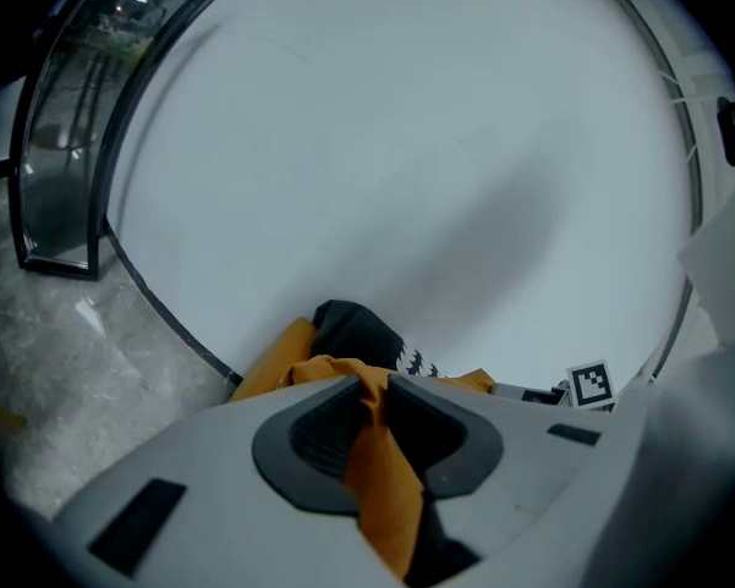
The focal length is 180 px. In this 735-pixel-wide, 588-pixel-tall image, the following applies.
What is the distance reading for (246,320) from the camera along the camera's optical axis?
42.3cm

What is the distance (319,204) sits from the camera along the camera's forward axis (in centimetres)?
32.4

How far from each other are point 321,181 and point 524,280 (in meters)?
0.51

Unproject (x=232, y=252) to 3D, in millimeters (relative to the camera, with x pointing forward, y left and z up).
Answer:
(362, 306, 92)

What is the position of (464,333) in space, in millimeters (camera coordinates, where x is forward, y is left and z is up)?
(432, -245, -101)

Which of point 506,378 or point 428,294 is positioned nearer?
point 428,294

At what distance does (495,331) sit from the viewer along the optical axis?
43.1 cm

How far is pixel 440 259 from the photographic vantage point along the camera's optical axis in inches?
14.17

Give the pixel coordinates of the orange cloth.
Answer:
(385, 492)

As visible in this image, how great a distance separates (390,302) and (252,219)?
346 mm

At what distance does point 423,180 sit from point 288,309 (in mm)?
396

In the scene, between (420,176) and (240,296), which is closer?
(420,176)

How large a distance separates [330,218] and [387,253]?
13.0 cm

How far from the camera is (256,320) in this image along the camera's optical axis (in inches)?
16.73

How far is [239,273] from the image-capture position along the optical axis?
38.0 centimetres

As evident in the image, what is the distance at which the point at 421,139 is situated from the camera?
269 millimetres

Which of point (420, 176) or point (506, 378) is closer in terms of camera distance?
point (420, 176)

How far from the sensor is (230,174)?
29.7 cm
